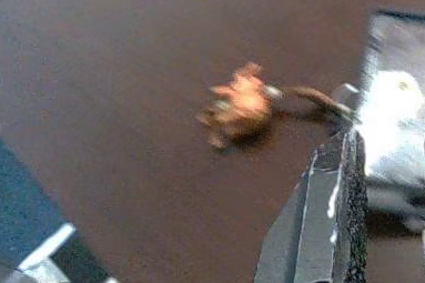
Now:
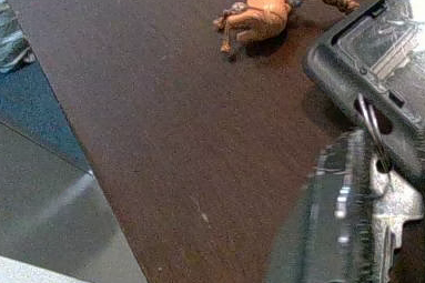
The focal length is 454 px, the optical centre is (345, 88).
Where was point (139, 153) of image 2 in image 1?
[150, 243]
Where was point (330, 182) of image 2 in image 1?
on the gripper
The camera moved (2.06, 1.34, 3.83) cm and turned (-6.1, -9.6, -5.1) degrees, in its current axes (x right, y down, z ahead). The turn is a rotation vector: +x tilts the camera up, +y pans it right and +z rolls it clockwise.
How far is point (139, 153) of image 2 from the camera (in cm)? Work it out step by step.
Same point in image 1: (150, 243)
Lens distortion: small
Without the rotation = (150, 243) rotated by (6.1, 9.6, 5.1) degrees = (229, 171)
Shift in x = 229 - 139 = 90 px
Pixels from centre = 229 - 345 = -116 px
Depth = (focal length * move right - pixels from centre * move ahead) / shift = (454 * 2.06 - (-116) * 3.83) / 90 = (935.24 - (-444.28)) / 90 = 1379.52 / 90 = 15.3 cm
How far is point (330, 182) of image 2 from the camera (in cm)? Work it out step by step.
Same point in image 1: it moves with the camera, so can't triangulate
Depth: about 8.4 cm
